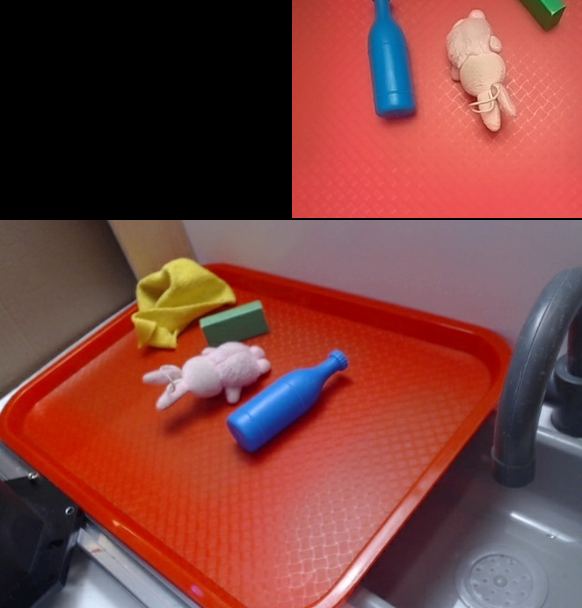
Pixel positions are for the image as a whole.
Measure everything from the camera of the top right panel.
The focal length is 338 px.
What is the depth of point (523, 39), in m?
0.299
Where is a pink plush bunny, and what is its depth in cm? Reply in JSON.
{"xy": [478, 67], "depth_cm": 25.7}
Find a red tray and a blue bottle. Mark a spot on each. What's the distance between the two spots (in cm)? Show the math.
Red tray: pixel (468, 199), depth ≈ 28.9 cm
Blue bottle: pixel (391, 67), depth ≈ 27.1 cm
Difference across the image ≈ 12.4 cm
Depth difference = 28.9 - 27.1 = 1.8 cm
Distance = √(difference across the image² + depth difference²) = √(12.4² + 1.8²) = 12.5 cm
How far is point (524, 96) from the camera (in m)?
0.295
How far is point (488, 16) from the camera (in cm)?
30.2
